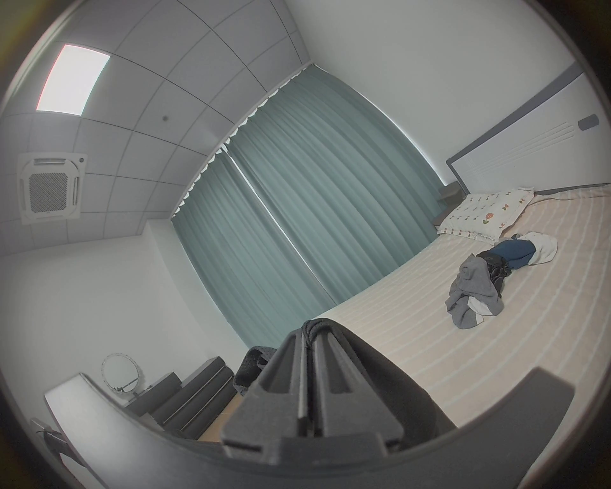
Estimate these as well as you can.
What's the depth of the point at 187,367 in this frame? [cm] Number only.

157.0

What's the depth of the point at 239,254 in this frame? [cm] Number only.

206.5

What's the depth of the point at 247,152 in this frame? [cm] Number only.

188.2

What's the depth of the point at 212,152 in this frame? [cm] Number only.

198.8

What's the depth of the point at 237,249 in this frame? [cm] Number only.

206.9

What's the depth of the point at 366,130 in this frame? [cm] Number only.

146.9

